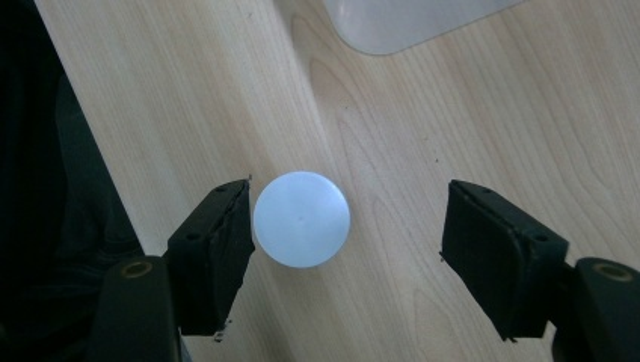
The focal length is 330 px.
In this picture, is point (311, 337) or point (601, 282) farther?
point (311, 337)

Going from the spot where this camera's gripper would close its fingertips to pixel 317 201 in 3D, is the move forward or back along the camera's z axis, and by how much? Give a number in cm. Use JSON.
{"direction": "forward", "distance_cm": 2.3}

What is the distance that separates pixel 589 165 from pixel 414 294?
0.430 feet

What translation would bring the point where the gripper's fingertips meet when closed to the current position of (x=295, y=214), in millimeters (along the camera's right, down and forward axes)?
(-19, 8, 23)

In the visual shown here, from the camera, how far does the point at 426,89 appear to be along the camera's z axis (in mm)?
193

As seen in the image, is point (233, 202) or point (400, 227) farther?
point (400, 227)

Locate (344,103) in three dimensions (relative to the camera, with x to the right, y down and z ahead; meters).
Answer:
(0.015, -0.045, 0.191)

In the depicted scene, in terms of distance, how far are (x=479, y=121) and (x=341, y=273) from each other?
0.396 feet

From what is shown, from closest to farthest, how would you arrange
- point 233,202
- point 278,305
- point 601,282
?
point 601,282 → point 233,202 → point 278,305

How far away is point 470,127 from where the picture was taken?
7.60 inches

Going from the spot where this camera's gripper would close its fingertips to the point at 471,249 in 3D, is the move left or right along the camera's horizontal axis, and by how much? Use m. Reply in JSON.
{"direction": "right", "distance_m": 0.032}

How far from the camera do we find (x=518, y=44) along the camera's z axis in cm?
19.5

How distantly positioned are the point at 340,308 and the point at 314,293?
17 millimetres

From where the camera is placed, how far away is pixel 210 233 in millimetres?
73

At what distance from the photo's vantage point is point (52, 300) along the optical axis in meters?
0.299

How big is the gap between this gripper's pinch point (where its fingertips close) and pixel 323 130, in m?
0.086

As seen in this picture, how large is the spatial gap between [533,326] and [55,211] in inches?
12.79

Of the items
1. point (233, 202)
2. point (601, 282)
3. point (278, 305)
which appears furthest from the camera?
point (278, 305)

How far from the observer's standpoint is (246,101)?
0.619ft

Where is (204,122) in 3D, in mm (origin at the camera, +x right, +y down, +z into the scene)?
(-66, -33, 188)

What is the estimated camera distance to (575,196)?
19.5cm

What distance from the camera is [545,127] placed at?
0.195m

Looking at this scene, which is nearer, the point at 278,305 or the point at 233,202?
the point at 233,202

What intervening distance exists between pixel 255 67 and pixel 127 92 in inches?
2.94

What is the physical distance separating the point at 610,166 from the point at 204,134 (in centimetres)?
24.1

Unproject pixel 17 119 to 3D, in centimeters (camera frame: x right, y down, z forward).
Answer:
(-22.2, -4.5, 23.9)

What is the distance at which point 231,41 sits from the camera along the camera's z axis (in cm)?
18.9
